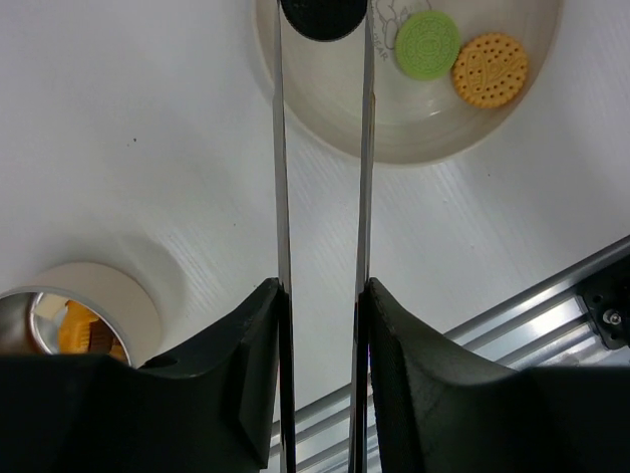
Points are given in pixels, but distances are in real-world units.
how far the spot at (124,61) from the spot at (90,251) It's about 149 mm.
how far the spot at (47,243) from the spot at (406,53) It's about 310 mm.
how far the spot at (217,196) from the spot at (534,226) It's about 253 mm.
